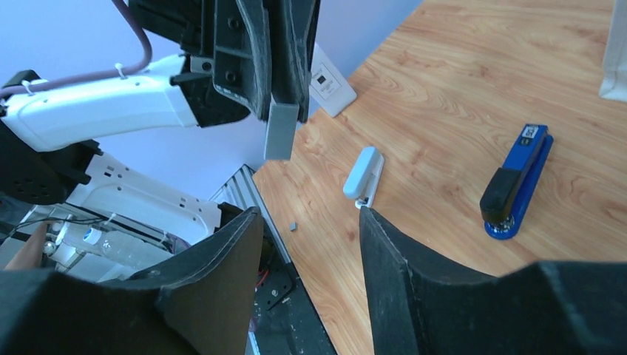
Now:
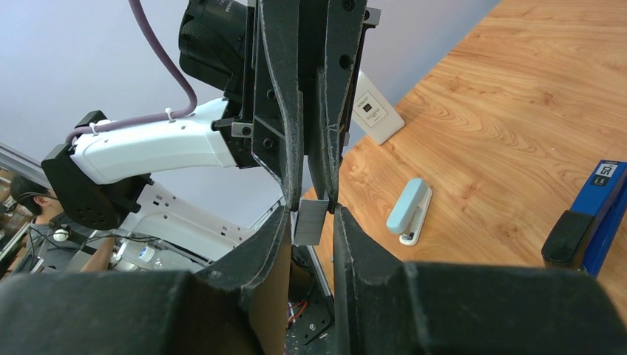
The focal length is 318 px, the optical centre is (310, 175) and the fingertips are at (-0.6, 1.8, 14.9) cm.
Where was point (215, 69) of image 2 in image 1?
[168, 18]
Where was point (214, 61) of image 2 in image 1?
[167, 9]
